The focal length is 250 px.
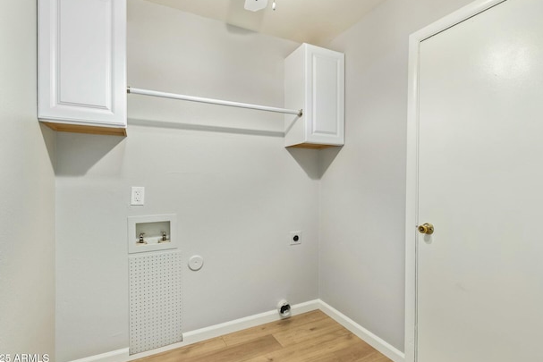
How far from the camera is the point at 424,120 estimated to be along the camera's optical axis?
5.00 ft

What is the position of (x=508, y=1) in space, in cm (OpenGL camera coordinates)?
(110, 83, -117)

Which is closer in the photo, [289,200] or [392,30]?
[392,30]

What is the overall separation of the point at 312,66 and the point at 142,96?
4.27 ft

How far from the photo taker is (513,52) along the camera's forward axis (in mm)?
1156

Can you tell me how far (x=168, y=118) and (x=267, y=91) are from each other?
2.84 ft

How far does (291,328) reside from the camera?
81.4 inches

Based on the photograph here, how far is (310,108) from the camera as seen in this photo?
79.4 inches

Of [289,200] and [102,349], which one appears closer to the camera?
[102,349]

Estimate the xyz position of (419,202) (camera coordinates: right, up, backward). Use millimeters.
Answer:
(919, -134, -1548)

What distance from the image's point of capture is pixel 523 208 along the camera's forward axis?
1125 millimetres

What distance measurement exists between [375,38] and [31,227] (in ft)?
7.82

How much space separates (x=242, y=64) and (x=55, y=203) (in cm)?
164

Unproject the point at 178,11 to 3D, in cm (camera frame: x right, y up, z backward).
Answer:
(-69, 126, -187)

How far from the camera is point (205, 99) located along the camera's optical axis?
1716mm

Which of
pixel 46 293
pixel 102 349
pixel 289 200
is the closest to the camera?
pixel 46 293

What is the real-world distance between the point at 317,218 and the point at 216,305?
117 cm

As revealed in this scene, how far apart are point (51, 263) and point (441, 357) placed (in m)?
2.32

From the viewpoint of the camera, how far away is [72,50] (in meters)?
1.34

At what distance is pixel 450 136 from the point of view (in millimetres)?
1394

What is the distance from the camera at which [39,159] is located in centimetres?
127

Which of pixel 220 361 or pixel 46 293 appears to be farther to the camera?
pixel 220 361

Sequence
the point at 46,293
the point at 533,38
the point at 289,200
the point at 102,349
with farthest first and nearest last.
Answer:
the point at 289,200, the point at 102,349, the point at 46,293, the point at 533,38
